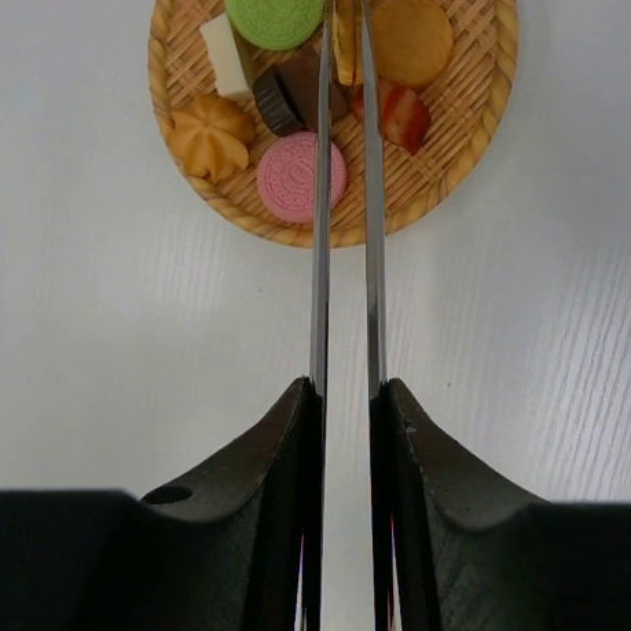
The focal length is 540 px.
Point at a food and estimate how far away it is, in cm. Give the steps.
Pixel: (211, 136)
Edge pixels: (201, 176), (219, 97)
Apparent size = sqrt((219 - 201)**2 + (176 - 97)**2) = 81 px
Actual size ~ 3.9 cm
Distance = focal length * actual size / apparent size = 540 * 3.9 / 81 = 26.0 cm
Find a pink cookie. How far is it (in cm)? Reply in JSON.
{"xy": [286, 169], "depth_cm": 25.8}
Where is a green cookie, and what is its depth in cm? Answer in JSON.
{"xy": [274, 13], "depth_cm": 24.2}
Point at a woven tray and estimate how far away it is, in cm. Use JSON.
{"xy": [466, 101], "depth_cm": 24.0}
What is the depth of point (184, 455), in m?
0.316
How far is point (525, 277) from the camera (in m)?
0.261
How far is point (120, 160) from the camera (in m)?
0.298
